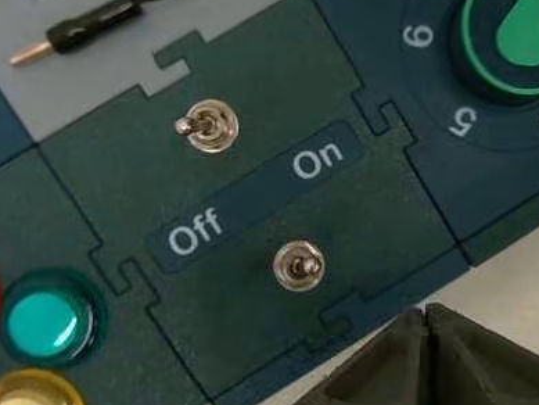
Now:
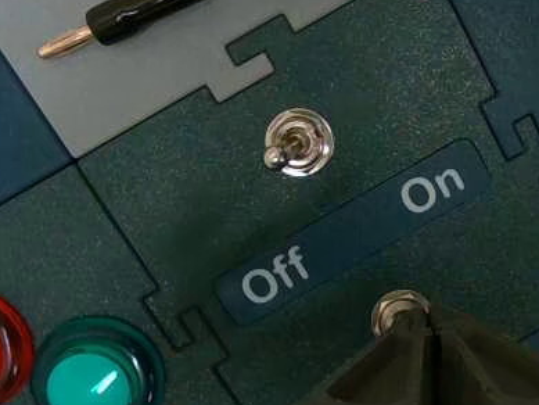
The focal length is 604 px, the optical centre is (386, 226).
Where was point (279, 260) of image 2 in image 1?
[198, 219]
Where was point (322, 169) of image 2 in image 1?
[229, 147]
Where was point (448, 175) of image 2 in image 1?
[329, 148]
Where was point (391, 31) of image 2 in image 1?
[279, 40]
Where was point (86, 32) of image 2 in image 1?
[46, 45]
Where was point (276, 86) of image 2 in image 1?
[193, 84]
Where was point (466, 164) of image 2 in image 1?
[343, 139]
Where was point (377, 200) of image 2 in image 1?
[274, 170]
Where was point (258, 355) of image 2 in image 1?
[183, 298]
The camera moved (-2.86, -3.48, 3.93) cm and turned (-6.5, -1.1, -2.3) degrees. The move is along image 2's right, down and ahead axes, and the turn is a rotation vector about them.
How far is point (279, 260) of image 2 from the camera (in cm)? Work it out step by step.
In image 1: (198, 219)
Lens distortion: small
With the camera's turn undone = (198, 219) rotated by (6.5, 1.1, 2.3) degrees = (211, 143)
Shift in y = 143 - 260 = -117 px
Pixels from centre = 143 - 226 = -83 px
Depth = (focal length * move down - pixels from centre * move ahead) / shift = (604 * (-3.48) - (-83) * 3.93) / (-117) = (-2101.92 - (-326.19)) / (-117) = -1775.73 / (-117) = 15.2 cm
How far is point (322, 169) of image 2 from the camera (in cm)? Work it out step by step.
In image 1: (229, 147)
Lens distortion: small
With the camera's turn undone = (229, 147) rotated by (6.5, 1.1, 2.3) degrees = (243, 70)
Shift in y = 70 - 169 = -99 px
Pixels from centre = 70 - 226 = -156 px
Depth = (focal length * move down - pixels from centre * move ahead) / shift = (604 * (-3.48) - (-156) * 3.93) / (-99) = (-2101.92 - (-613.08)) / (-99) = -1488.84 / (-99) = 15.0 cm
